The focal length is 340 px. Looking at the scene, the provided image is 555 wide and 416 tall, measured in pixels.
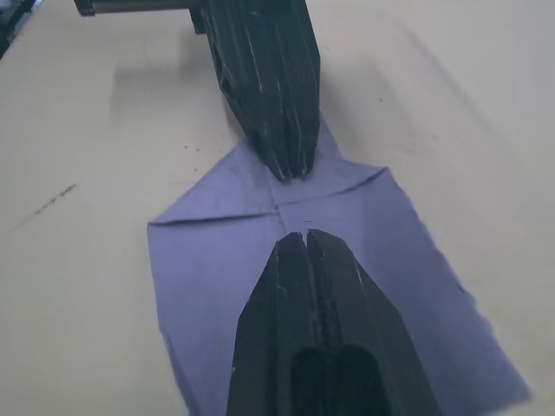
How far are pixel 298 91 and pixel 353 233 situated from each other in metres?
0.049

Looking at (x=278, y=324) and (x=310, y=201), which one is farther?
(x=310, y=201)

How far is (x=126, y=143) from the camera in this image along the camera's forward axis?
0.411 feet

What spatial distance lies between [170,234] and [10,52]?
12.3 centimetres

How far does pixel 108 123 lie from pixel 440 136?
0.140 metres

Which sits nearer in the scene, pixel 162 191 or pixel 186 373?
pixel 186 373

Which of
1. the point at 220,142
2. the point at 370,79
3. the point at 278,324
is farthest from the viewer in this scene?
the point at 370,79

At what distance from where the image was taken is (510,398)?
8.3cm

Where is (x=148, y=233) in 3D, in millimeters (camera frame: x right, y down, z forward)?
(-40, 8, 104)

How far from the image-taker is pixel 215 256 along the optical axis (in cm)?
10.1

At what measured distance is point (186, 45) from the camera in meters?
0.165

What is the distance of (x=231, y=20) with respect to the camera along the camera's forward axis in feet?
0.356

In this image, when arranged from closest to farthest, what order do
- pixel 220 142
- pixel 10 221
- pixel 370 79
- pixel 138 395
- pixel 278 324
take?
pixel 278 324, pixel 138 395, pixel 10 221, pixel 220 142, pixel 370 79

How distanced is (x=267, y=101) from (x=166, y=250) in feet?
0.182

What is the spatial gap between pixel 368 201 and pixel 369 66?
0.305 ft

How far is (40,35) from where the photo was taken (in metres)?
0.156

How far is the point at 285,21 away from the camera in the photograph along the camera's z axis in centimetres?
11.0

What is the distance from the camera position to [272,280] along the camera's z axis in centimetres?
7.2

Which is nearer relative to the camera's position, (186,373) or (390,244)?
(186,373)

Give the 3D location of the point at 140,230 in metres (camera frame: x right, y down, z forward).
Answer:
(-0.043, 0.007, 0.105)

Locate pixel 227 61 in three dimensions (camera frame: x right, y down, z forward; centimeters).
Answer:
(-1.6, -4.6, 10.6)

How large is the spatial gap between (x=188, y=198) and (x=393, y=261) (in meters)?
0.069

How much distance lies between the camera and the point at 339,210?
4.50 inches
